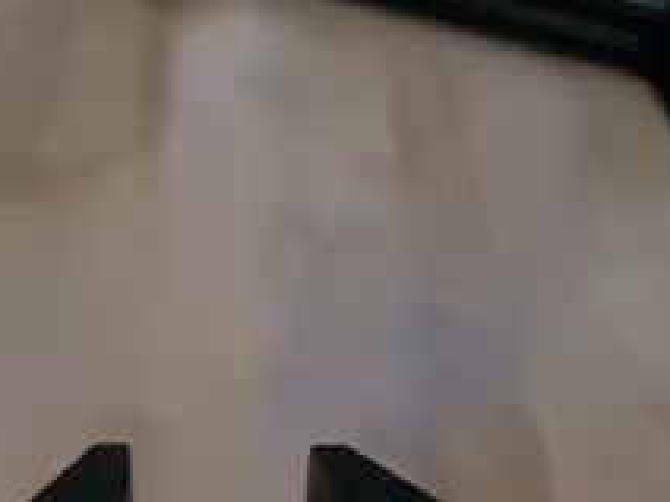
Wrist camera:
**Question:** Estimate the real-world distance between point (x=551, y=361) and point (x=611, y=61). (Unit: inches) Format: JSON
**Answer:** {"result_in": 13.0}

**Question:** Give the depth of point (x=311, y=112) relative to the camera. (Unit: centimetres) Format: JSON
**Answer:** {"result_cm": 59.2}

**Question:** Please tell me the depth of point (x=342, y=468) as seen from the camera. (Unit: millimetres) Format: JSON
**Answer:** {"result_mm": 97}

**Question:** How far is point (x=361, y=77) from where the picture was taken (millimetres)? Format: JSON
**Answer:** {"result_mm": 638}

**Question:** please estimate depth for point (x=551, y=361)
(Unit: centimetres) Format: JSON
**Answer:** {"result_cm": 50.1}

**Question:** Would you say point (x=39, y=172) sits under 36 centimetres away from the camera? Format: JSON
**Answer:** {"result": false}

